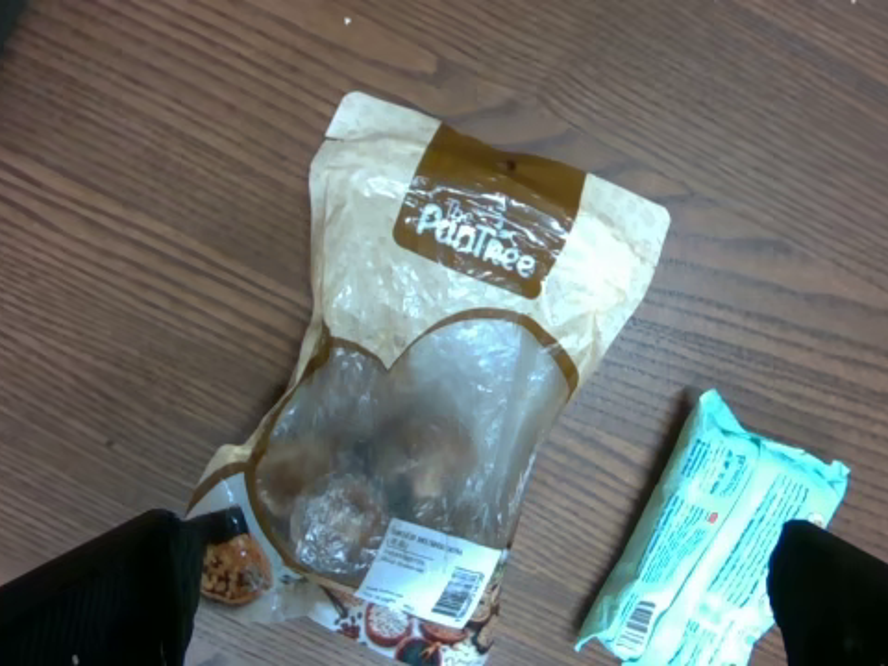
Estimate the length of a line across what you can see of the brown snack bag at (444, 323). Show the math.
Physical size ~ 20.8 cm
Edge pixels: (335, 630), (505, 155)
Apparent size = sqrt((505 - 335)**2 + (630 - 155)**2) = 505 px
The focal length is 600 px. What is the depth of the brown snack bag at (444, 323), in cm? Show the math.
Distance from the camera = focal length * physical size / apparent size = 600 * 20.8 / 505 = 24.7 cm
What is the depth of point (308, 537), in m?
0.23
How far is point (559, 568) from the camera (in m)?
0.28
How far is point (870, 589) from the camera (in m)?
0.07
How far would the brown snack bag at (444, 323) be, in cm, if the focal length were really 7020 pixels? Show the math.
Distance from the camera = focal length * physical size / apparent size = 7020 * 20.8 / 505 = 289.1 cm
